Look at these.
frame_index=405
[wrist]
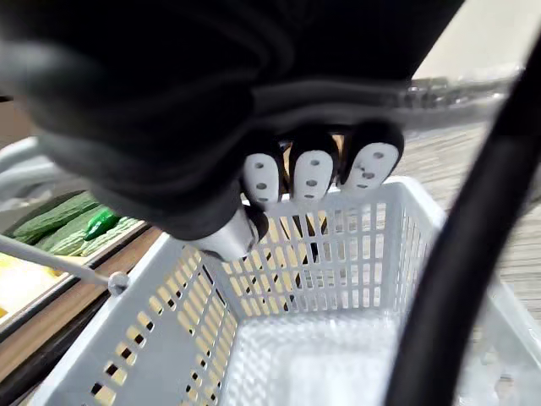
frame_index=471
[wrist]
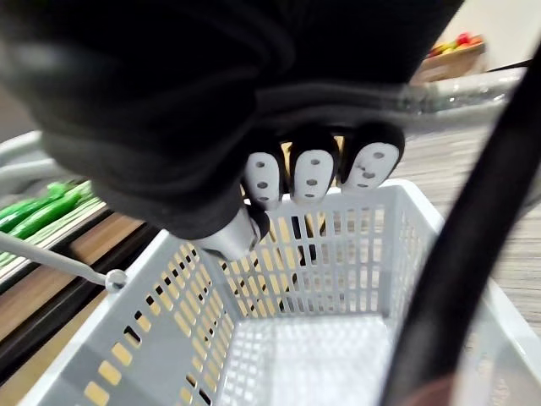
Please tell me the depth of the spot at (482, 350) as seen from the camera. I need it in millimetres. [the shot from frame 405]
136mm.
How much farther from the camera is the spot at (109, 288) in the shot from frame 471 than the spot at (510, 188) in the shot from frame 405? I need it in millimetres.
143mm.
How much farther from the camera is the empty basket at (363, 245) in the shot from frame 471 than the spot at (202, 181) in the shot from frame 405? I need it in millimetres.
236mm.
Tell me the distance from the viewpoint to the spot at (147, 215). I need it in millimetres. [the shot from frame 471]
73mm.
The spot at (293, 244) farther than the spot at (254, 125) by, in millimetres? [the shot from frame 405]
223mm.
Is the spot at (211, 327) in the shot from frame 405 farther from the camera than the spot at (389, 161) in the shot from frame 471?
Yep.
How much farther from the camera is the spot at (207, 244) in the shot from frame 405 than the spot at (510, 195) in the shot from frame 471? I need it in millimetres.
31mm.
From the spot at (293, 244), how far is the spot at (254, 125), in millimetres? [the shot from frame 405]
234mm.
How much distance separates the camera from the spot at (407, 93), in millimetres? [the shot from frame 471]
69mm.
